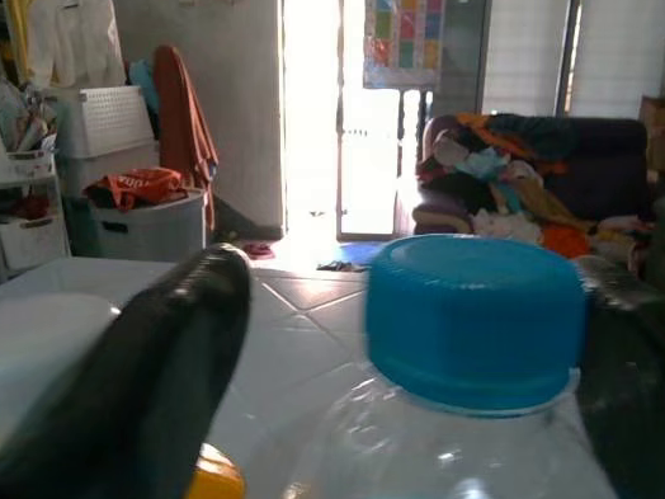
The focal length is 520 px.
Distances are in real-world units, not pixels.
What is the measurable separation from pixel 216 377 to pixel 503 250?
0.050 metres

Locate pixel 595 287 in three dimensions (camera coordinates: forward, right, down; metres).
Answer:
(0.081, 0.042, 0.006)

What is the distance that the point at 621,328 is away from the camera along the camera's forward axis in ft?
0.246

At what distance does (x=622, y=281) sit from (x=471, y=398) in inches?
1.27

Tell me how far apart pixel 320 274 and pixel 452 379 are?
0.609m

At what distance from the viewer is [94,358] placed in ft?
0.210

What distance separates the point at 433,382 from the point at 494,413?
0.014 metres

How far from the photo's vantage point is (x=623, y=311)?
0.075 m

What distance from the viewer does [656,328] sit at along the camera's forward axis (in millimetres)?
69

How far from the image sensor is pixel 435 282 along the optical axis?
0.068 metres

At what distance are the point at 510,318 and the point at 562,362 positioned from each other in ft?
0.055

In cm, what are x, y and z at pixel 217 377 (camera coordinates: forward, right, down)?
(8.5, -1.9, 2.1)

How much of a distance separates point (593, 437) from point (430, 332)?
0.125 ft

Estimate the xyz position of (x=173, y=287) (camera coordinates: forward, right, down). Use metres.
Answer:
(0.077, -0.024, 0.006)

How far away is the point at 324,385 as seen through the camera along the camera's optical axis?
16.82 inches

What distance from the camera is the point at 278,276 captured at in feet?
2.197

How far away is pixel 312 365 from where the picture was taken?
0.459 metres

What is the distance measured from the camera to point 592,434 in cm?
8.3
